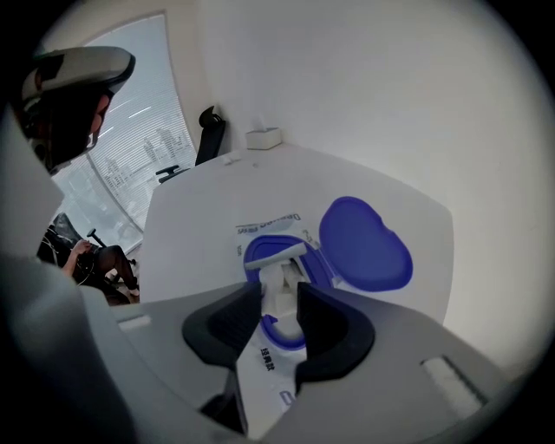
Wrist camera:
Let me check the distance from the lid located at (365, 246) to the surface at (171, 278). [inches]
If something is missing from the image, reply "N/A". 9.8
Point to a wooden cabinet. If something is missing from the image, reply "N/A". N/A
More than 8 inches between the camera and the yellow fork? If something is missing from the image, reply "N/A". N/A
